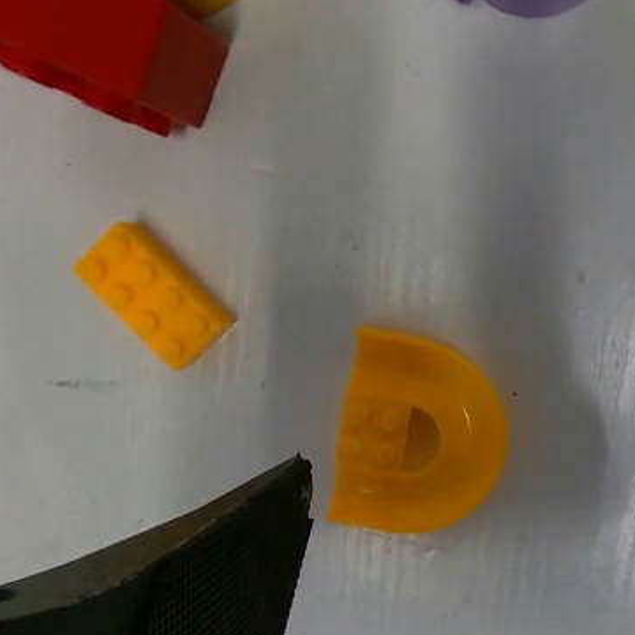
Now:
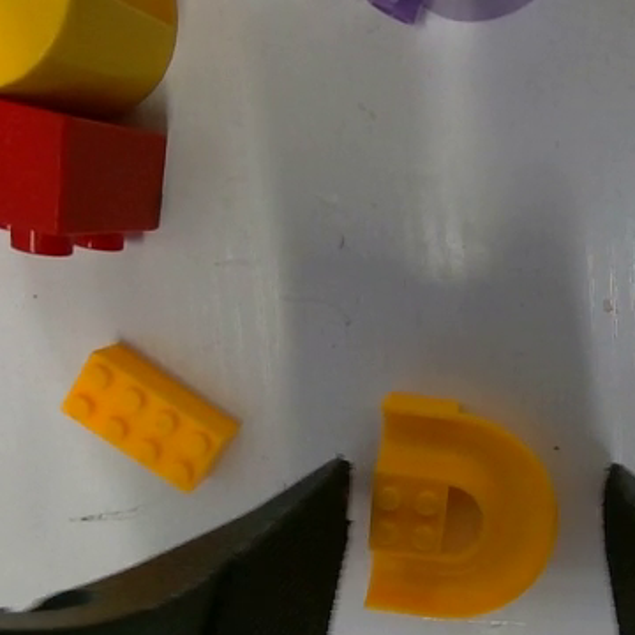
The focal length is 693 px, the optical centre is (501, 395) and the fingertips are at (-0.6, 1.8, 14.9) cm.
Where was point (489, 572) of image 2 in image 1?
[437, 490]
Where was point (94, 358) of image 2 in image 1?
[116, 228]
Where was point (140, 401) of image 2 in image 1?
[151, 275]
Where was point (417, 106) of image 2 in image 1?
[453, 74]
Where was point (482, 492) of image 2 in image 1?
[442, 417]
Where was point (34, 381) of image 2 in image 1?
[50, 240]
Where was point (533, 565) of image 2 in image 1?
[477, 494]
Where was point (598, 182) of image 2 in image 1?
[592, 172]
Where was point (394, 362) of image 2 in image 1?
[387, 290]
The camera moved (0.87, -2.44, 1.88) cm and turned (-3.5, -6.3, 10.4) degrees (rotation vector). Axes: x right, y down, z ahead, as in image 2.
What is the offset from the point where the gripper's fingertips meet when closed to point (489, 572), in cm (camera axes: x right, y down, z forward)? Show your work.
In image 1: (437, 490)
Lens distortion: small
Corrected for the turn = (437, 490) rotated by (3.5, 6.3, -10.4) degrees = (527, 450)
Shift in y = 450 - 572 = -122 px
Pixels from centre = 450 - 395 = 55 px
Depth = (focal length · move down - pixels from centre · move ahead) / shift = (693 · (-2.44) - 55 · 1.88) / (-122) = (-1690.92 - 103.4) / (-122) = -1794.32 / (-122) = 14.7 cm
Right of the camera = (x - centre x) · depth / focal length = (489 - 501) · 14.7 / 693 = -0.3 cm
Down from the camera = (y - centre y) · depth / focal length = (572 - 395) · 14.7 / 693 = 3.8 cm
From the fingertips = (right, down, depth) - fingertips = (-0.3, 3.8, 14.7) - (-0.6, 1.8, 14.9) = (0.3, 2.0, -0.2) cm
Between the fingers? maybe
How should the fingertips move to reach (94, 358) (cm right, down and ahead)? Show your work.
In image 1: (116, 228)
Lens distortion: small
Corrected for the turn = (116, 228) rotated by (3.5, 6.3, -10.4) degrees = (180, 256)
Shift in y = 256 - 358 = -102 px
Pixels from centre = 256 - 395 = -139 px
Depth = (focal length · move down - pixels from centre · move ahead) / shift = (693 · (-2.44) - (-139) · 1.88) / (-102) = (-1690.92 - (-261.32)) / (-102) = -1429.6 / (-102) = 14.0 cm
Right of the camera = (x - centre x) · depth / focal length = (94 - 501) · 14.0 / 693 = -8.2 cm
Down from the camera = (y - centre y) · depth / focal length = (358 - 395) · 14.0 / 693 = -0.7 cm
From the fingertips = (right, down, depth) - fingertips = (-8.2, -0.7, 14.0) - (-0.6, 1.8, 14.9) = (-7.6, -2.5, -0.9) cm
Between the fingers? no
